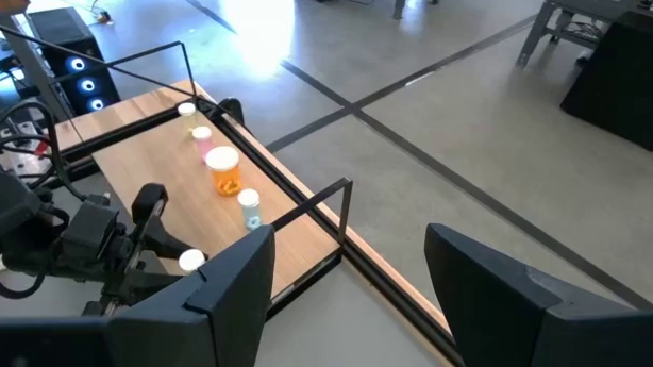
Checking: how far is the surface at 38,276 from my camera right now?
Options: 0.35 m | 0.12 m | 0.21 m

0.35 m

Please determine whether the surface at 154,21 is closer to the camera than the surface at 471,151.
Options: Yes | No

No

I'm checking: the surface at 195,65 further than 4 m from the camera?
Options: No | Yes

No

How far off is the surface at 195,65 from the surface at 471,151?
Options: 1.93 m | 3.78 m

1.93 m

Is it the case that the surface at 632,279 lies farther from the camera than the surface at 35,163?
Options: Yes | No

Yes

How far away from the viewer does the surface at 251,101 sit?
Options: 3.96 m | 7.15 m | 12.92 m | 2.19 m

2.19 m

